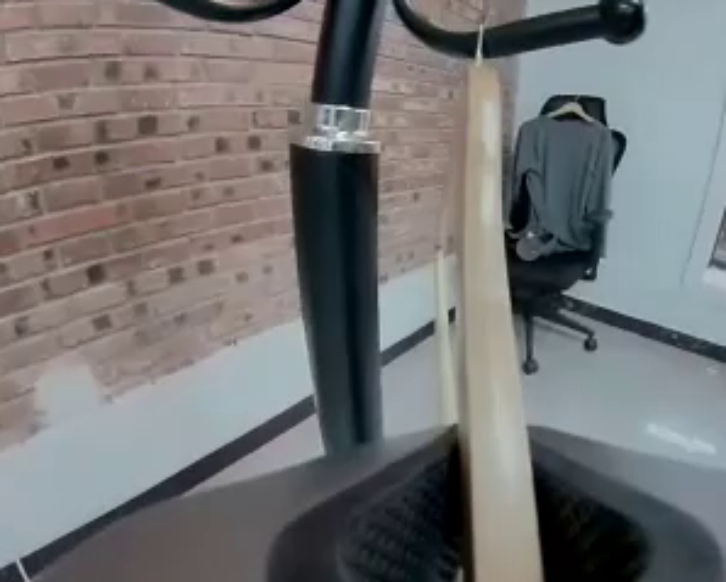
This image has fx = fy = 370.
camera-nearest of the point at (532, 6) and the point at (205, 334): The point at (205, 334)
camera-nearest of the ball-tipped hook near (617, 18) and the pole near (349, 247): The ball-tipped hook
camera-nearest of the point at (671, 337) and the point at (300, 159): The point at (300, 159)
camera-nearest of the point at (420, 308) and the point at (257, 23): The point at (257, 23)
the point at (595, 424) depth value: 43.8 in
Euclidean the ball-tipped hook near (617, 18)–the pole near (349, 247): 6.6 in
